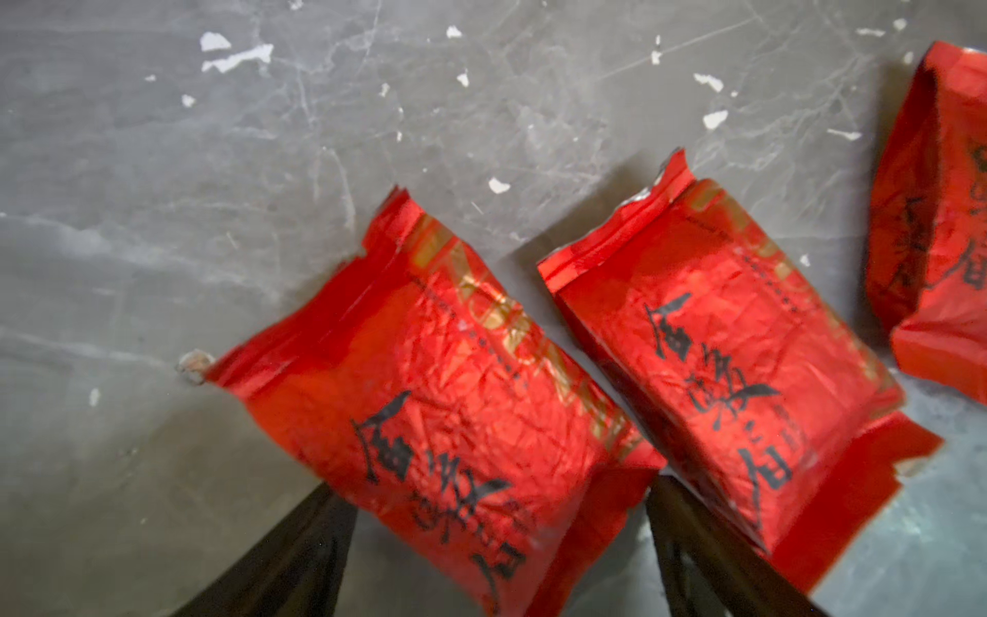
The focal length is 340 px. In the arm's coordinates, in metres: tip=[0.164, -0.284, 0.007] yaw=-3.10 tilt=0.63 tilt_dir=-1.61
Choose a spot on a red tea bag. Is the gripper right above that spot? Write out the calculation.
Red tea bag: at (409, 384)
Spot straight below the gripper: (496, 494)
Offset right in the image ≈ -0.021 m
Offset up in the image ≈ 0.029 m
Image right, in the arm's axes = (cos(yaw), sin(yaw)) = (cos(-3.10), sin(-3.10)) = (-0.999, -0.042)
Image up, in the arm's axes = (-sin(yaw), cos(yaw)) = (0.042, -0.999)
Move = offset right · image right + offset up · image up = -0.021 · (-0.999, -0.042) + 0.029 · (0.042, -0.999) = (0.022, -0.028) m
New position = tip + move = (0.164, -0.284) + (0.022, -0.028) = (0.186, -0.312) m
Length of the move = √(0.022² + (-0.028)²) = 0.036 m
Lined up (within 0.02 m)? 0.036 ≥ 0.02, so no
